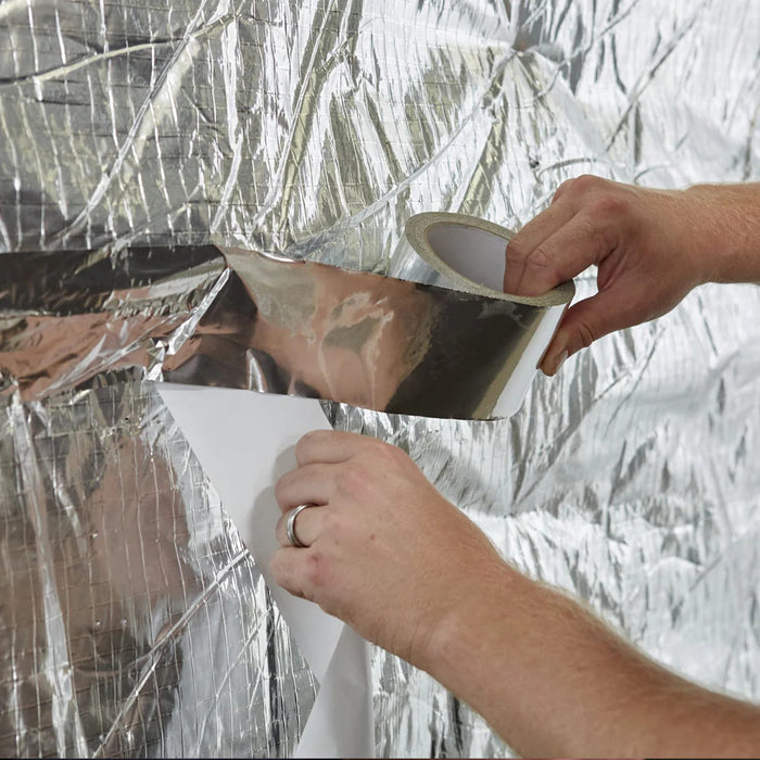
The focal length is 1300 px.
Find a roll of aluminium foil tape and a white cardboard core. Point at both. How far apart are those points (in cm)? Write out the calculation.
Roll of aluminium foil tape: at (483, 275), depth ≈ 75.3 cm
White cardboard core: at (470, 252), depth ≈ 74.7 cm
Offset in the image plane ≈ 1.5 cm
Depth offset = 75.3 − 74.7 = 0.6 cm
Total distance = √(offset in the image plane² + depth offset²) = √(1.5² + 0.6²) = 1.6 cm
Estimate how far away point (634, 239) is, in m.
0.752
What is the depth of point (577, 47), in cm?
88.2
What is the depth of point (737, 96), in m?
0.947
